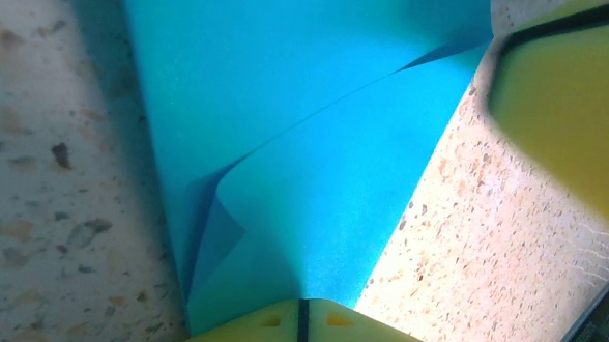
How far is the teal paper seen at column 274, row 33 from the end of the gripper fingers?
=> It measures 6.3 centimeters.
